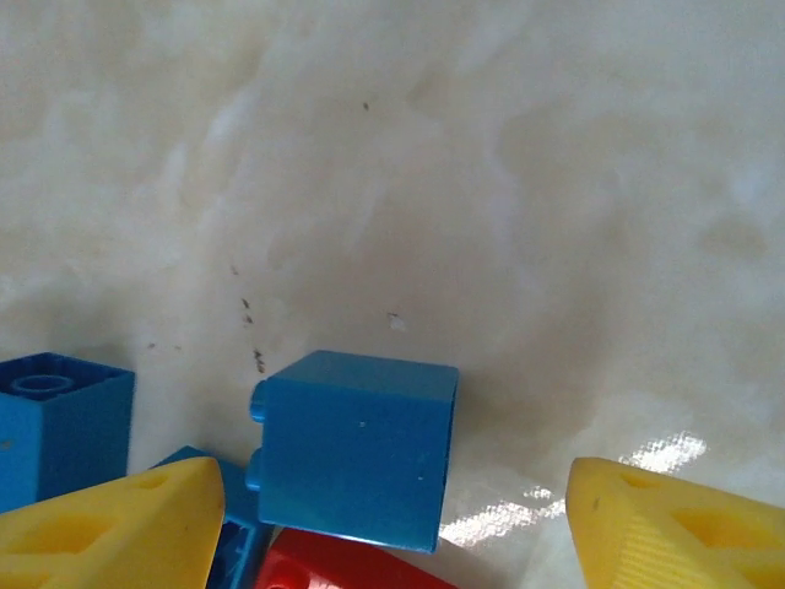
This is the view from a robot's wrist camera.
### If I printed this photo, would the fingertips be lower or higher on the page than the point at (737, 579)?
higher

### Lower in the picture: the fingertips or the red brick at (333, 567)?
the red brick at (333, 567)

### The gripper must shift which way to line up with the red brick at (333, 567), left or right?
left

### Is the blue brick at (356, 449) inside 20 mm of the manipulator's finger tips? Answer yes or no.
yes

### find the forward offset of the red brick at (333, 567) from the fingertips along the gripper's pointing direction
10 mm

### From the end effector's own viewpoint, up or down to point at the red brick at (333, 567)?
down

